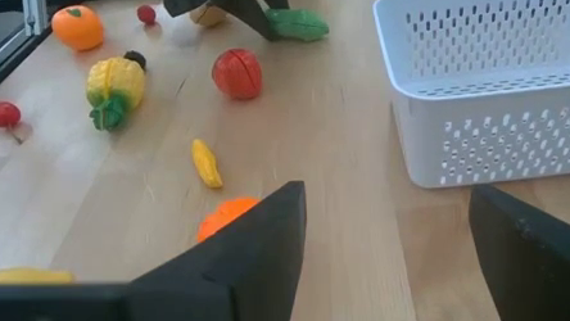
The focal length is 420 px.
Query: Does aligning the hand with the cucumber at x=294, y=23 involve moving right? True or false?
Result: false
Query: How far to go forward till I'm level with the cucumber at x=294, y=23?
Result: ~388 mm
